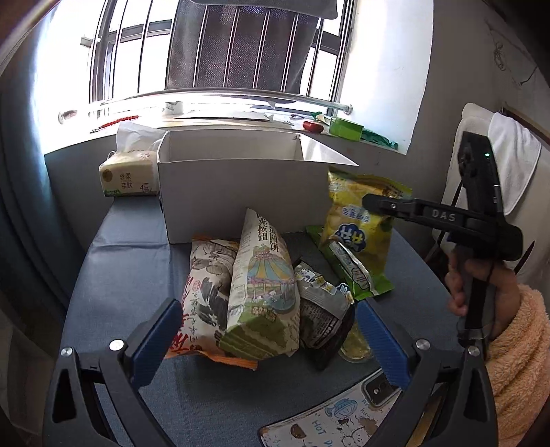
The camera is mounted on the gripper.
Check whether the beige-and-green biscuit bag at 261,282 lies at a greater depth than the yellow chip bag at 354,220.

No.

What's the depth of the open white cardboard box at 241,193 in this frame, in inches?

10.1in.

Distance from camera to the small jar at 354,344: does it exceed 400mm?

No.

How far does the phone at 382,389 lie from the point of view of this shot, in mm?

142mm.

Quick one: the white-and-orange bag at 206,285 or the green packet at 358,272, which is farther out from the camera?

The green packet.

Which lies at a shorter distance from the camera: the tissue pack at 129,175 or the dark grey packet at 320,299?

The dark grey packet.

